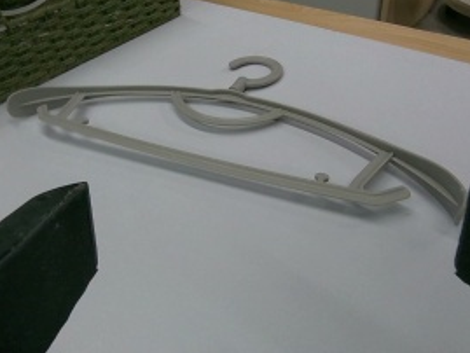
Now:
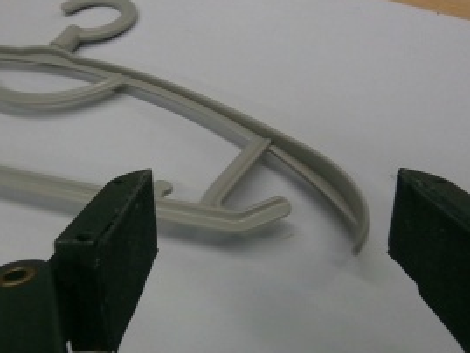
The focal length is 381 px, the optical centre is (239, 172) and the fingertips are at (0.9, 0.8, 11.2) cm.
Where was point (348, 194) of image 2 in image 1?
[450, 188]
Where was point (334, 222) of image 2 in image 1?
[438, 207]
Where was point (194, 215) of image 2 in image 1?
[346, 193]
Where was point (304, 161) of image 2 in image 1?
[418, 167]
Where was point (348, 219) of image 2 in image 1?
[451, 204]
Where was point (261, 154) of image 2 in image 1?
[385, 163]
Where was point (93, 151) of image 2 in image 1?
[267, 156]
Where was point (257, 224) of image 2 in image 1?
[388, 200]
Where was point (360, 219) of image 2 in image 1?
[460, 203]
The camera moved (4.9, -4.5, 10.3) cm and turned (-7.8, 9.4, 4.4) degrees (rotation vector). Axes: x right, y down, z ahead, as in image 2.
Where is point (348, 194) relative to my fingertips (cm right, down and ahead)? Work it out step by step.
In image 1: (450, 188)
Lens distortion: small
With the camera's turn undone = (450, 188) rotated by (7.8, -9.4, -4.4) degrees = (374, 124)
Disparity in y = 124 − 194 = -70 px
Pixels from centre = 124 − 172 = -48 px
Depth = (focal length × move down − pixels from centre × move ahead) / disparity = (381 × (-4.5) − (-48) × 10.3) / (-70) = (-1714.5 − (-494.4)) / (-70) = -1220.1 / (-70) = 17.4 cm
Right of the camera = (x − centre x) × depth / focal length = (348 − 239) × 17.4 / 381 = 5.0 cm
Down from the camera = (y − centre y) × depth / focal length = (194 − 172) × 17.4 / 381 = 1.0 cm
Offset = (right, down, depth) − fingertips = (5.0, 1.0, 17.4) − (0.9, 0.8, 11.2) = (4.1, 0.2, 6.2) cm
Between the fingers? no
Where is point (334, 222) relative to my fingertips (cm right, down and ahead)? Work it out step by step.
In image 1: (438, 207)
Lens distortion: small
With the camera's turn undone = (438, 207) rotated by (7.8, -9.4, -4.4) degrees = (364, 142)
Disparity in y = 142 − 222 = -80 px
Pixels from centre = 142 − 172 = -30 px
Depth = (focal length × move down − pixels from centre × move ahead) / disparity = (381 × (-4.5) − (-30) × 10.3) / (-80) = (-1714.5 − (-309)) / (-80) = -1405.5 / (-80) = 17.6 cm
Right of the camera = (x − centre x) × depth / focal length = (334 − 239) × 17.6 / 381 = 4.4 cm
Down from the camera = (y − centre y) × depth / focal length = (222 − 172) × 17.6 / 381 = 2.3 cm
Offset = (right, down, depth) − fingertips = (4.4, 2.3, 17.6) − (0.9, 0.8, 11.2) = (3.5, 1.5, 6.4) cm
Between the fingers? no
